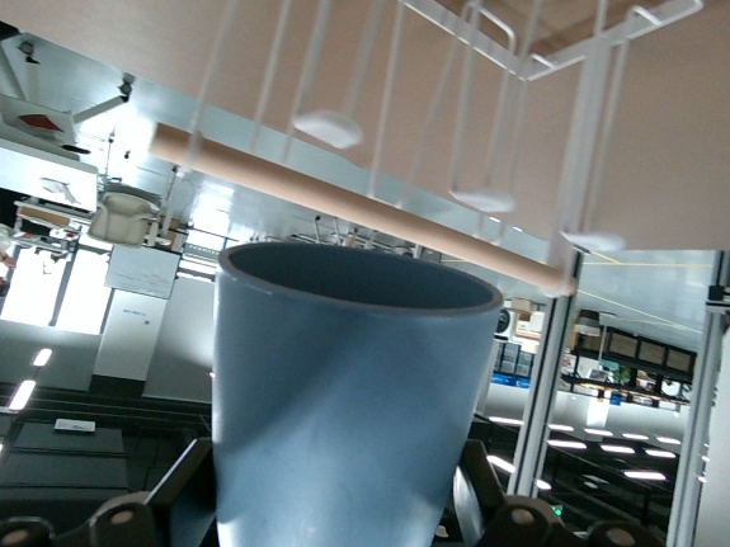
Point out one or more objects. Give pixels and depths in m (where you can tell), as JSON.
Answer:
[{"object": "white wire rack", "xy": [575, 150]}, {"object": "light-blue cup", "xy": [342, 418], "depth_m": 0.103}, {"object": "wooden dowel", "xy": [342, 207], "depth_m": 0.221}]

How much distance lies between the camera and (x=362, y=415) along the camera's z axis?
103mm

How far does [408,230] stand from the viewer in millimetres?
239

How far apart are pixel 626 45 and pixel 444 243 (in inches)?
7.17

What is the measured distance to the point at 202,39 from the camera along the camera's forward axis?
0.450 meters

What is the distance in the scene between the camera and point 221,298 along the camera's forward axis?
0.112 m

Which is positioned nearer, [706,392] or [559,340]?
[559,340]

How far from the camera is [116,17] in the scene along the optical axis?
0.444 m

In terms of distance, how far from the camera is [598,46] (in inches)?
12.47

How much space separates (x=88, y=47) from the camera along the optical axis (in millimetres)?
525

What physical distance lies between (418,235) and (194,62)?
0.383 meters

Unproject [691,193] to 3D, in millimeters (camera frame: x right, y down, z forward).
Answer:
(370, -91, 549)

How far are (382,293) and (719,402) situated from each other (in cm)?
143.4

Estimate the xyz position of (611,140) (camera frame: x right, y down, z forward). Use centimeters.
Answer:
(23.6, -12.8, 46.6)

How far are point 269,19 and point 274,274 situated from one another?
0.321 metres

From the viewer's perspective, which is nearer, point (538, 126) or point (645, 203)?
point (538, 126)

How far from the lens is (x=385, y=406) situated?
0.104 m

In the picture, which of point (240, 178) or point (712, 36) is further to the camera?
point (712, 36)
